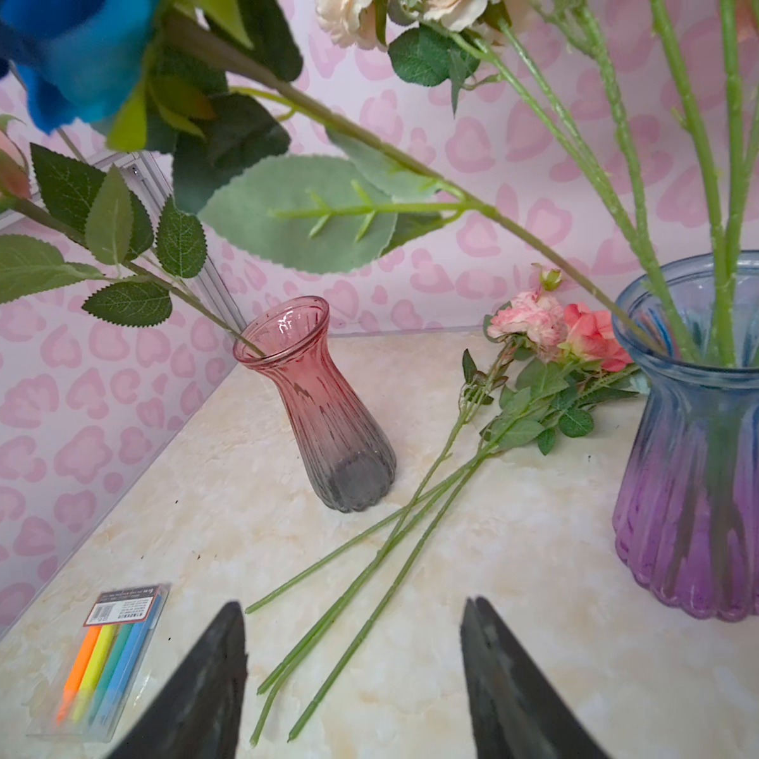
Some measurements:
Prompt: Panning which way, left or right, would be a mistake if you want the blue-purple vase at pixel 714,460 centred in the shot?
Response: Left

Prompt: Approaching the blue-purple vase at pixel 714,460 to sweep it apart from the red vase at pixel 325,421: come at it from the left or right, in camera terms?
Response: Left

